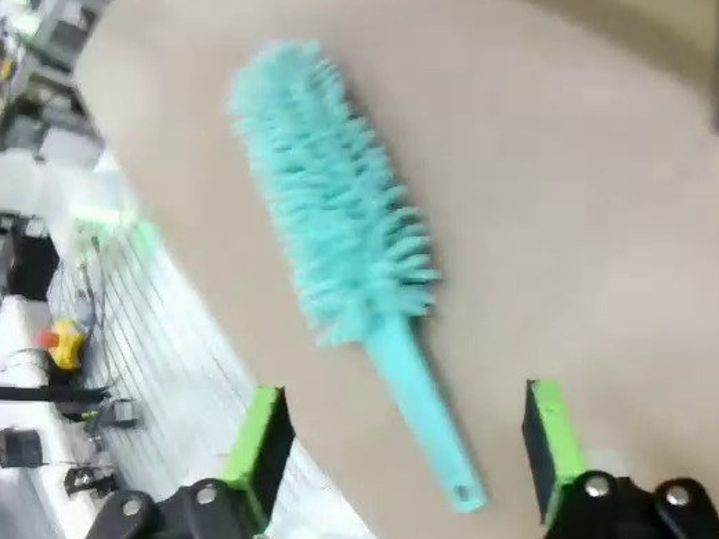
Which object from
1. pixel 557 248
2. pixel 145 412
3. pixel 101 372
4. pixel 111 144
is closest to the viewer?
pixel 557 248

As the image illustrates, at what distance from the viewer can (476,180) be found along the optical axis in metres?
0.350

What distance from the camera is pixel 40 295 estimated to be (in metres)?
2.035

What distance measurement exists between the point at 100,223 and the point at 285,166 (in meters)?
0.616

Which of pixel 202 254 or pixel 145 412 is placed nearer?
pixel 202 254

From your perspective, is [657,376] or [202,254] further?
[202,254]

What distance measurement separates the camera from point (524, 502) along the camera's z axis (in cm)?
29.7

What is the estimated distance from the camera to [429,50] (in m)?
0.387

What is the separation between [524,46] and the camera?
340 mm

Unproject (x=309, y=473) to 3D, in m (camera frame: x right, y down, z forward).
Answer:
(-0.063, 0.245, 0.565)

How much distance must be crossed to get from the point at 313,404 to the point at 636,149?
31.6cm

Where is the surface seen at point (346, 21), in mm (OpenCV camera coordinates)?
(-15, -240, 444)

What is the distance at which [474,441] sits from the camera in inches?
12.77

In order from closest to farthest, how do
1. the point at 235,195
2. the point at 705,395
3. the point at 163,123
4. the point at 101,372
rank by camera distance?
the point at 705,395 → the point at 235,195 → the point at 163,123 → the point at 101,372

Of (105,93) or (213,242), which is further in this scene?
(105,93)

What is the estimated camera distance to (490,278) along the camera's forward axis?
335 mm

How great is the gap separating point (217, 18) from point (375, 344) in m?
0.476

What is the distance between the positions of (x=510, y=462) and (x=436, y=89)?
287 mm

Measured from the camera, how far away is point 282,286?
440 millimetres

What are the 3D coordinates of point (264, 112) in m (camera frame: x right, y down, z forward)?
(-0.084, -0.137, 0.417)

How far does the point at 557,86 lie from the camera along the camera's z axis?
32.3 cm

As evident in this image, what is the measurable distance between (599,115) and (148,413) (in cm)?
77.4

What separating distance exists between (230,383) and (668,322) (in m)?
0.557
